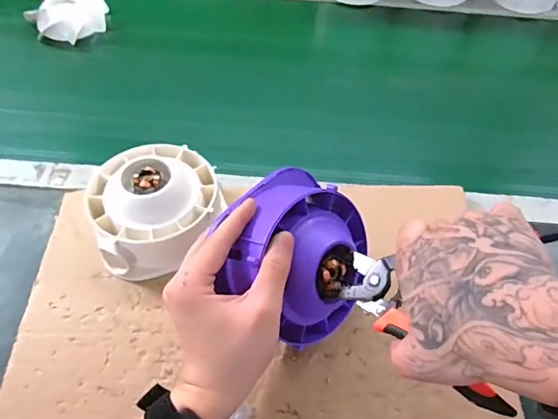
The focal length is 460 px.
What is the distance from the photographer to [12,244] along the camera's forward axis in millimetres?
508

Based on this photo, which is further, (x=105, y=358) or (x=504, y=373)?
(x=105, y=358)

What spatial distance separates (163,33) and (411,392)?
67.4 cm

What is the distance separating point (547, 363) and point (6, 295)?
47.5 cm

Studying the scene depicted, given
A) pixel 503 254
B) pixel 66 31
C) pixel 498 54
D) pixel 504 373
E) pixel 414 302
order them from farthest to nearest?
1. pixel 498 54
2. pixel 66 31
3. pixel 414 302
4. pixel 503 254
5. pixel 504 373

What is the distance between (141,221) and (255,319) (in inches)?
7.64

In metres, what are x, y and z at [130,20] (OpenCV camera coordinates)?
(-0.228, -0.290, 0.781)

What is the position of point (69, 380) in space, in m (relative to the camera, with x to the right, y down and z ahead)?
(-0.183, 0.152, 0.405)

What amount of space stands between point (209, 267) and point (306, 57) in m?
0.641

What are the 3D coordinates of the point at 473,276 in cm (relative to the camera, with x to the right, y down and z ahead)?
(10.8, 3.8, 24.7)

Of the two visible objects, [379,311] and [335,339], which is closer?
[379,311]

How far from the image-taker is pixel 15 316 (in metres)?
0.455

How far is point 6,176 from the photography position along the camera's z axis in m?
0.565

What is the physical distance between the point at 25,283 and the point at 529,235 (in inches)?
18.03

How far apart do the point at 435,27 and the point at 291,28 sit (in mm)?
258

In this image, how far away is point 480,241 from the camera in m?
0.261

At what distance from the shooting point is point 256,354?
12.50 inches

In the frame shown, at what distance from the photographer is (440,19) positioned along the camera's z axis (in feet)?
2.808

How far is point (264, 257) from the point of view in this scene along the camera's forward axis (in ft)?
1.083

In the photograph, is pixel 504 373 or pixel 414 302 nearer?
pixel 504 373

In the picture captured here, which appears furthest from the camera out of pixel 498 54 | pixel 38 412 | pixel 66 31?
pixel 498 54

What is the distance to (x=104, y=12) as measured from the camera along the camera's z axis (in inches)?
29.90

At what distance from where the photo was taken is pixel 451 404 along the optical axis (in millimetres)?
378
